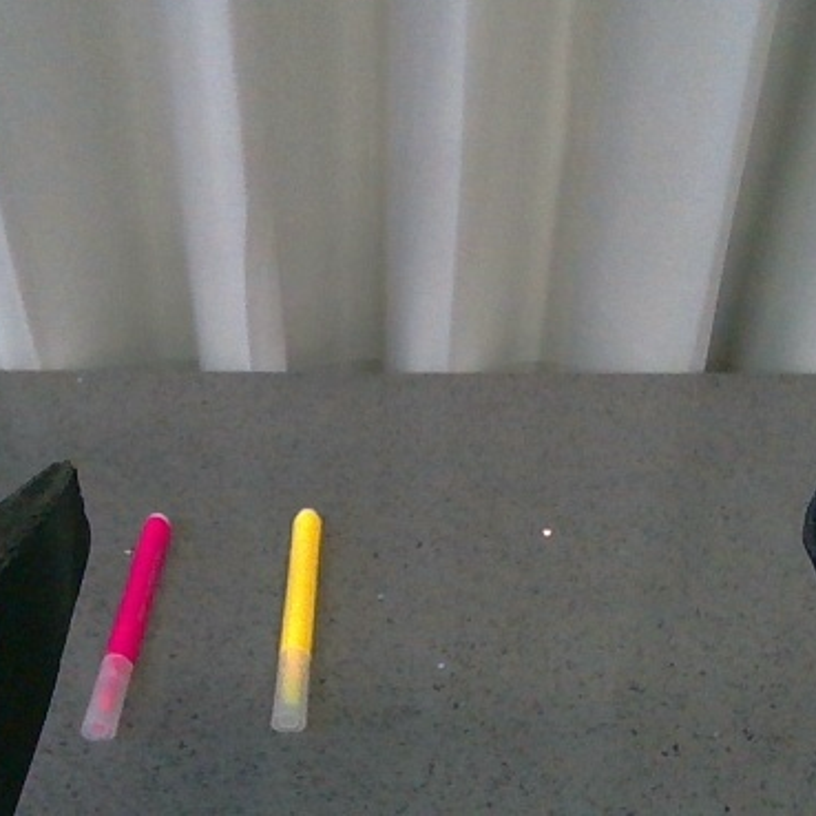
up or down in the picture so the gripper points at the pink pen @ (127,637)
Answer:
down
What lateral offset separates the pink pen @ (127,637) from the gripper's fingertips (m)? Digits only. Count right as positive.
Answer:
-0.123
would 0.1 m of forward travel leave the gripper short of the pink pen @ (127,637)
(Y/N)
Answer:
Y.
